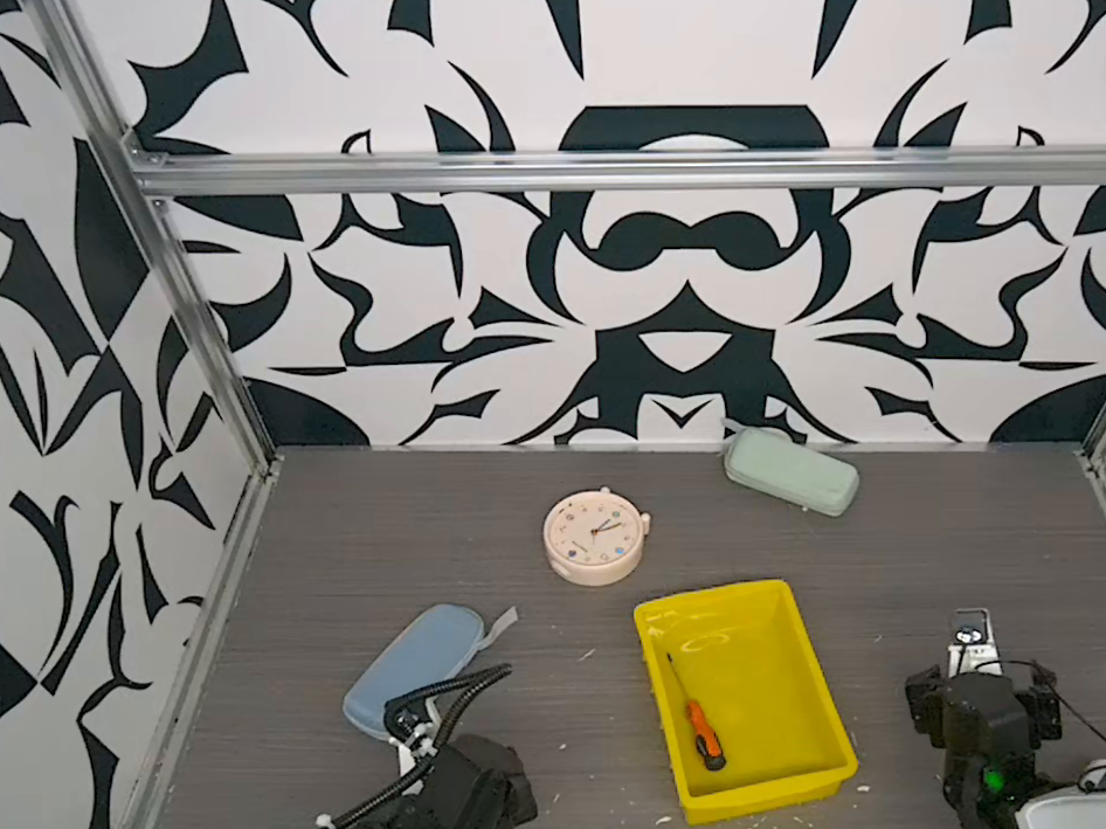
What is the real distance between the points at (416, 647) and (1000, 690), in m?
0.622
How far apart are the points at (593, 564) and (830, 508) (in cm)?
32.1
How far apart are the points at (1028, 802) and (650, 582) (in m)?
0.528
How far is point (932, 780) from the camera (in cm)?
93.3
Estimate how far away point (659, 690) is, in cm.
91.5
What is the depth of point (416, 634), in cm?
102.5
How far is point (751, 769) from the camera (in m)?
0.928
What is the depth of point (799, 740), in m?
0.956
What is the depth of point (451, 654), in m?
1.003
